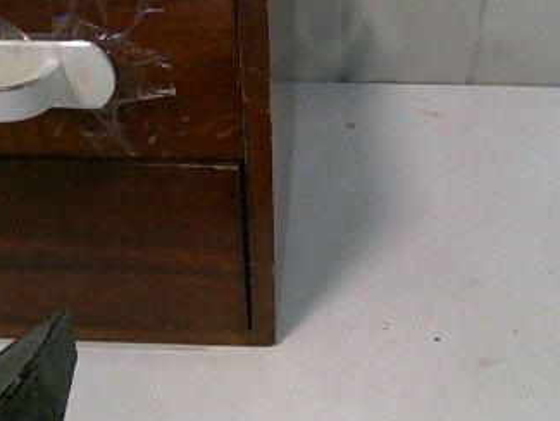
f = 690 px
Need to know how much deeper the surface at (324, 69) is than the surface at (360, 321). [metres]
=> Approximately 0.263 m.
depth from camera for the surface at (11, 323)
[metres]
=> Approximately 0.379 m.
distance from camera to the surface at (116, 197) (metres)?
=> Approximately 0.323 m.
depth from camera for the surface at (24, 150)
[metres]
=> Approximately 0.312 m.
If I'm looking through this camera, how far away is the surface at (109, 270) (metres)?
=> Approximately 0.350 m.
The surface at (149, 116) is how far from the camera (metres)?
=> Approximately 0.299 m.
